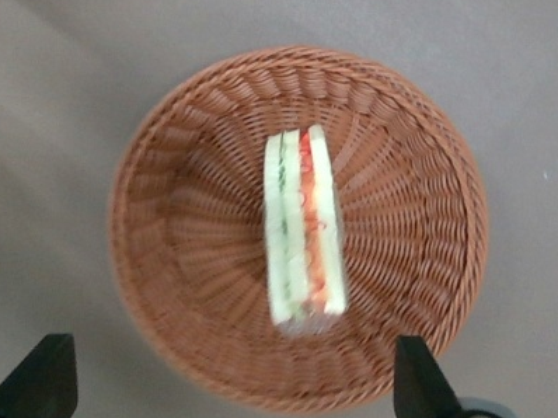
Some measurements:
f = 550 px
- What's the distance from my viewpoint to point (105, 167)? Round it.
- 47cm
- Length of the straight line joining point (429, 30) and point (262, 177)? Round it.
- 18cm
- What depth does the camera see point (111, 135) at? Round it.
- 47cm
- Point (25, 393) further away than point (262, 177)?
- no
- Point (390, 299) — depth? Round it.
- 47cm
